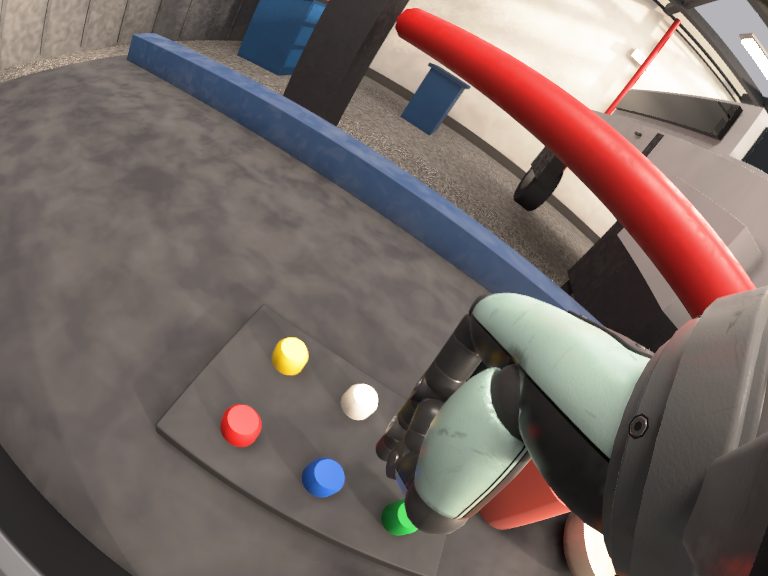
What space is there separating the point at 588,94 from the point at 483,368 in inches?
262.35

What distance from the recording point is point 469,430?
0.270 ft

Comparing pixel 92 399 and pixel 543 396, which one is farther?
pixel 92 399

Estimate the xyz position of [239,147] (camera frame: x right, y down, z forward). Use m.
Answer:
(-0.212, -0.206, 0.458)

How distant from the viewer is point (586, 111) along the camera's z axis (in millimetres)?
741

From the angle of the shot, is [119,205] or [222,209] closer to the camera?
[119,205]

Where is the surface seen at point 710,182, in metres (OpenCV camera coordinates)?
(1.432, -0.463, 1.019)

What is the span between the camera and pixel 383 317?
1.231ft

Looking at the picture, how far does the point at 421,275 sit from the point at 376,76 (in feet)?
21.413

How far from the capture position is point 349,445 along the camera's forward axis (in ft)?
0.786

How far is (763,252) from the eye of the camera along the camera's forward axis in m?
0.649

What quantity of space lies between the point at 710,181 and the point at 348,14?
178.4 centimetres

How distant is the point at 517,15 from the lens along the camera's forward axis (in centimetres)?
437.7

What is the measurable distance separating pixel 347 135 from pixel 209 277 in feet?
1.112

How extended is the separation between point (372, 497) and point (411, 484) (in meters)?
0.144

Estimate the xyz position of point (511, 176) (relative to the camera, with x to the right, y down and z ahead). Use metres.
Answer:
(2.239, -1.958, 5.690)

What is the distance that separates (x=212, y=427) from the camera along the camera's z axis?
0.647 feet

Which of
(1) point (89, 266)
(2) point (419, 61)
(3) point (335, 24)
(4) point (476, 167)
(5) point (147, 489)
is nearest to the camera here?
(5) point (147, 489)

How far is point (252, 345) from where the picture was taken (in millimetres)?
255

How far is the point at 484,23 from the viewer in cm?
463.7

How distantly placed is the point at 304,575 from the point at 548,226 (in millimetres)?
5255

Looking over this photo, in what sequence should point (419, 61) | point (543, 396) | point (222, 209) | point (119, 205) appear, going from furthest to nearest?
1. point (419, 61)
2. point (222, 209)
3. point (119, 205)
4. point (543, 396)

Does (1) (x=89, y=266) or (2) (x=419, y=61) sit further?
(2) (x=419, y=61)
